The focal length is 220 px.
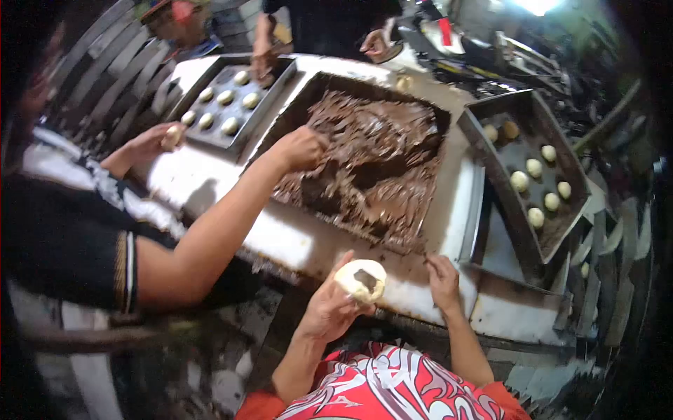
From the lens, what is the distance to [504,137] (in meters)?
0.418

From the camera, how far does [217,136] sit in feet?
1.959

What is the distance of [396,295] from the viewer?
45.0 centimetres

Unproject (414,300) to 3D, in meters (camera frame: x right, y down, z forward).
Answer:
(0.177, 0.196, 0.440)

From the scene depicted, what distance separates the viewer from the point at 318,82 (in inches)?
21.92

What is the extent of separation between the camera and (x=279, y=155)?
357mm

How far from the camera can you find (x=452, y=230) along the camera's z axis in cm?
47.6

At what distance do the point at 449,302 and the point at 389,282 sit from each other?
14.7cm

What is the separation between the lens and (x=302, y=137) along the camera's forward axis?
1.278ft

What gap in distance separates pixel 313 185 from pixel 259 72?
19.10 inches

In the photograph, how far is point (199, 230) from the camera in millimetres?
257

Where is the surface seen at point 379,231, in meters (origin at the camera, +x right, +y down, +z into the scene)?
(0.088, 0.036, 0.435)

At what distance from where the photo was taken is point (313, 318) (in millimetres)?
288

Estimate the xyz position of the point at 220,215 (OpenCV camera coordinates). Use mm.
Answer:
(-162, 3, 276)
